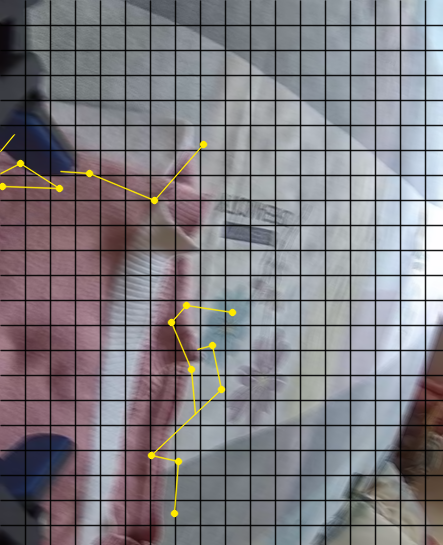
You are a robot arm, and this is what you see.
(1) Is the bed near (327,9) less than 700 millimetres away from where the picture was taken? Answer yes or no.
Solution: yes
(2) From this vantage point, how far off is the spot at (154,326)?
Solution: 292 millimetres
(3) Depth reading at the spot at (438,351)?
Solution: 2317 millimetres
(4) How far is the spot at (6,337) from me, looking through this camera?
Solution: 198 millimetres
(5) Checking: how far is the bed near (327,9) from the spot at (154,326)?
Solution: 321 millimetres
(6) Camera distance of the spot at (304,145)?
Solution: 386 millimetres
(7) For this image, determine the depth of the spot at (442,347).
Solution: 2306 millimetres
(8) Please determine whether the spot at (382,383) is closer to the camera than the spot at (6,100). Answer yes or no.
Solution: no
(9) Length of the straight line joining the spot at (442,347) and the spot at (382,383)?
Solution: 1685 millimetres
